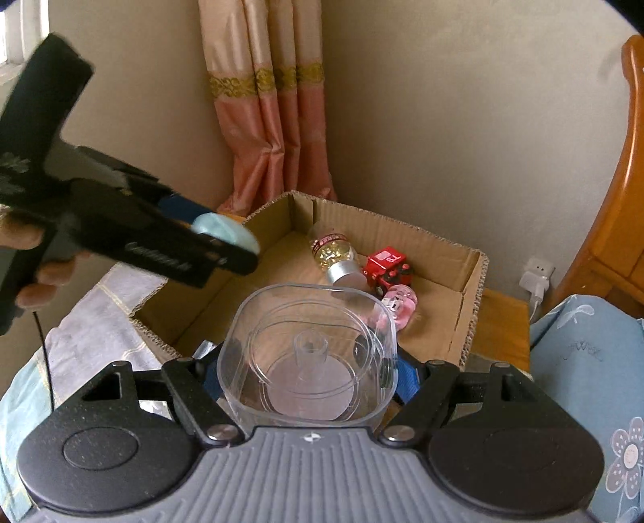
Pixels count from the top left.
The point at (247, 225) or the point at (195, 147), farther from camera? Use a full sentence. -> Checking the point at (247, 225) against the point at (195, 147), the farther from the camera turns out to be the point at (195, 147).
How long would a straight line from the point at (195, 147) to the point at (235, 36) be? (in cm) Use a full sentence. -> Between the point at (195, 147) and the point at (235, 36), the distance is 28.7 centimeters.
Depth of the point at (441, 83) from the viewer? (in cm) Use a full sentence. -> The distance from the camera to the point at (441, 83) is 56.0 centimeters.
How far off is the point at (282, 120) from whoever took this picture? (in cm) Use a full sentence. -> The range from the camera to the point at (282, 120) is 58.0 centimeters.
